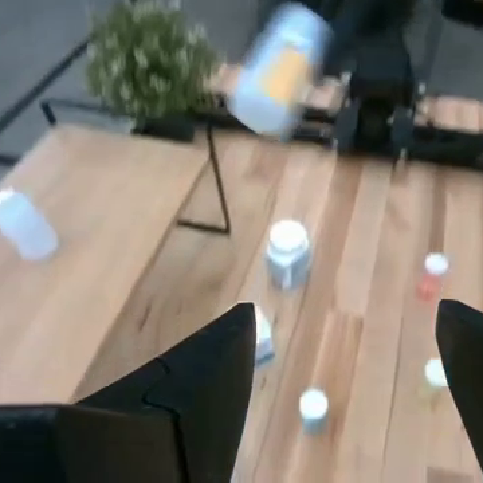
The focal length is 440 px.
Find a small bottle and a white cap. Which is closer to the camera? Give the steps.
Small bottle: at (23, 226), depth ≈ 36.3 cm
White cap: at (438, 260), depth ≈ 50.5 cm
Depths: 36.3 < 50.5
Answer: small bottle
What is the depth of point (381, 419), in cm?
45.6
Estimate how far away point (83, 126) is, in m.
0.512
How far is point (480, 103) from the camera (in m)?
0.799
